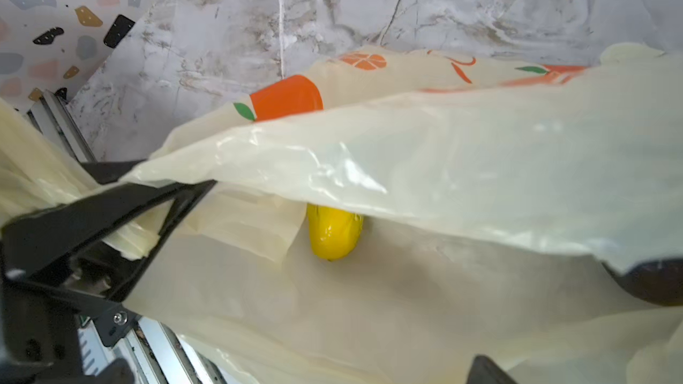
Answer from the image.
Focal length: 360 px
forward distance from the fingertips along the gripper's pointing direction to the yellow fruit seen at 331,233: 0.184 metres.
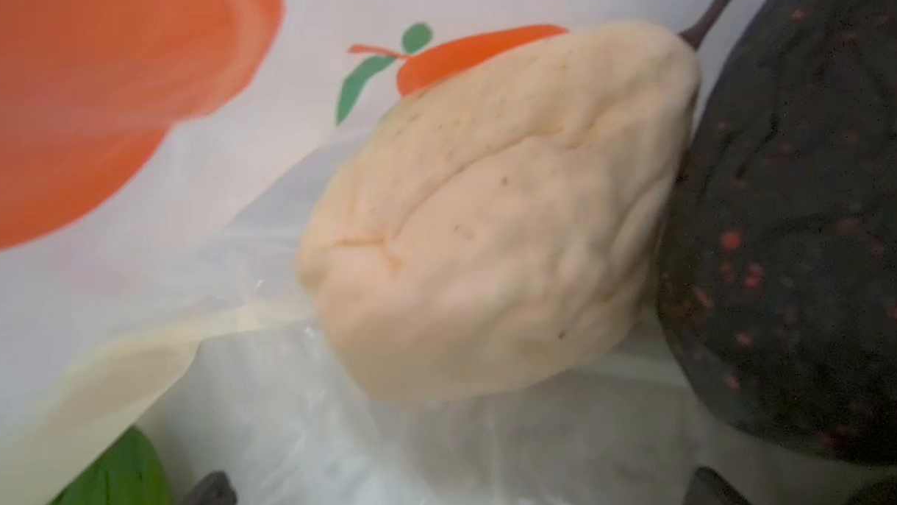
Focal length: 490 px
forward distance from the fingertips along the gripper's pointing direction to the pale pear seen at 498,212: 0.011 metres.
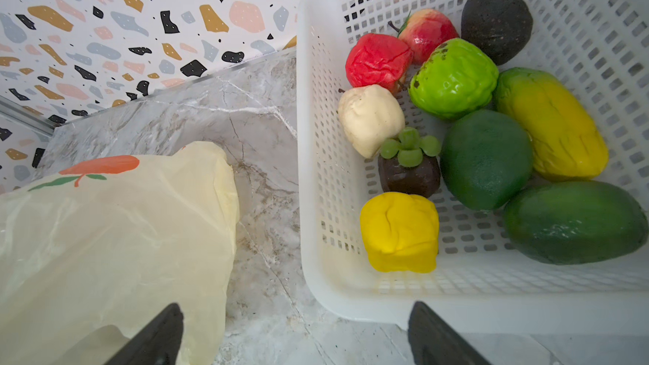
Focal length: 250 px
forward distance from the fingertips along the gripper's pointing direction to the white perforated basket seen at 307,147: 0.145 metres.
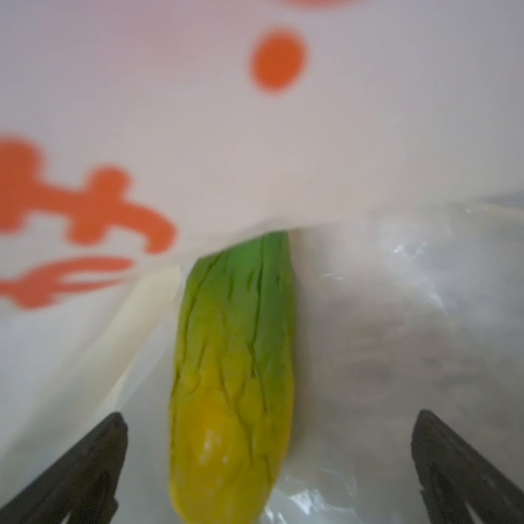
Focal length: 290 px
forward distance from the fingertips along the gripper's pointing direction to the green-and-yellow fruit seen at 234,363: 0.020 metres.
